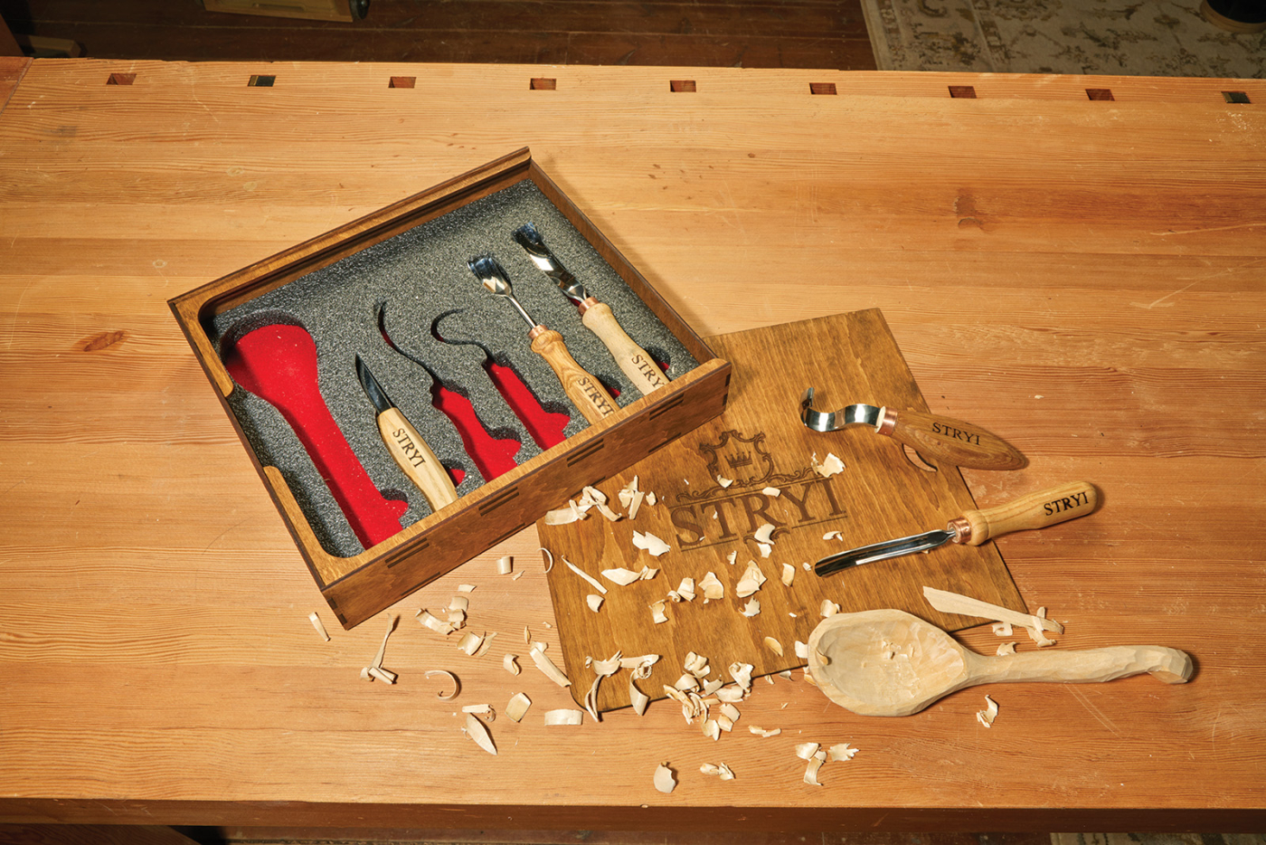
object width the wooden tool box located at 493,496 = 0.329 metres
the hand-carved wooden spoon located at 946,667 actual length = 0.233 metres
the gray foam insert located at 424,360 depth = 0.763 metres
the wooden plank located at 742,505 depth (from camera) = 0.724 metres
depth to the wooden tool box located at 493,496 = 0.654 metres
length (the gray foam insert located at 424,360) = 0.293 metres
